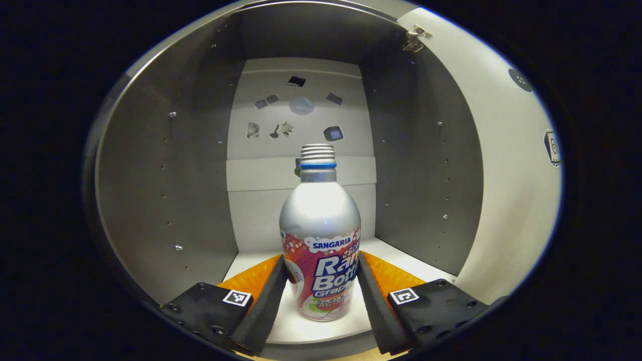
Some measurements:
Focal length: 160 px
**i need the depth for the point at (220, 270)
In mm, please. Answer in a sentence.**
The camera sees the point at (220, 270) at a depth of 214 millimetres.

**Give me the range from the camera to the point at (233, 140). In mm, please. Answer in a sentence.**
Seen from the camera, the point at (233, 140) lies at a depth of 343 millimetres.

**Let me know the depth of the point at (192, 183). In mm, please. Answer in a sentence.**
The camera sees the point at (192, 183) at a depth of 182 millimetres.

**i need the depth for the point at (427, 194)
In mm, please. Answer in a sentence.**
The depth of the point at (427, 194) is 253 millimetres.

